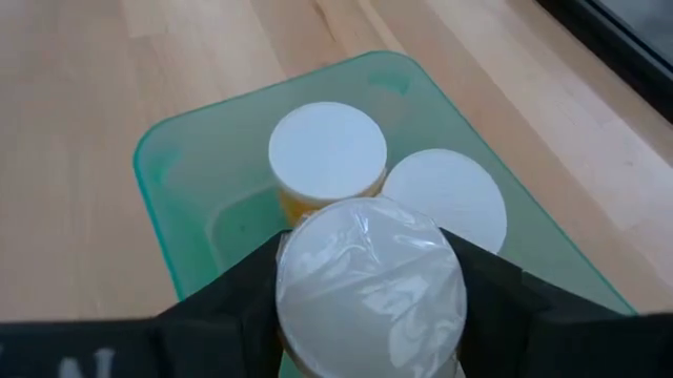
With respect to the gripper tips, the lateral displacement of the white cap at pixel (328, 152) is 1.3 cm left.
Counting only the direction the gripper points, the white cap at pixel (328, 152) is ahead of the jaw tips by 2.5 cm.
